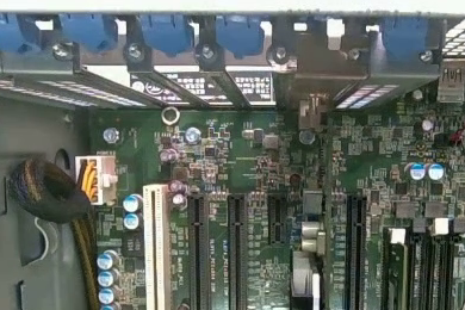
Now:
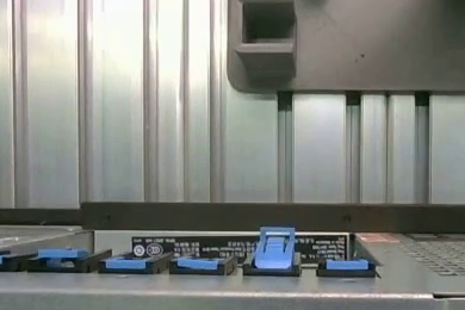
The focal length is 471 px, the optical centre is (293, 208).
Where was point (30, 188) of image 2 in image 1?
hidden
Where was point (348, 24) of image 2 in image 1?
out of view
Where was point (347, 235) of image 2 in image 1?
hidden
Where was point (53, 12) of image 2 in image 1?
out of view
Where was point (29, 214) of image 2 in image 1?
hidden
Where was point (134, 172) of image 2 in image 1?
hidden
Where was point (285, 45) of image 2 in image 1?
out of view
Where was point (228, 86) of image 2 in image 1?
out of view
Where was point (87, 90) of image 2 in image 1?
out of view
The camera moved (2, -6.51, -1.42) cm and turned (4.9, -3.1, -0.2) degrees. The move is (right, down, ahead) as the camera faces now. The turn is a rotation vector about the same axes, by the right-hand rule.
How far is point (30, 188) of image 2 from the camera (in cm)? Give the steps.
Same point in image 1: hidden, so can't triangulate
Estimated depth ≈ 27.7 cm
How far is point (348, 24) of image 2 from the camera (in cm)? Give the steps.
Same point in image 1: out of view, so can't triangulate
Estimated depth ≈ 26.5 cm
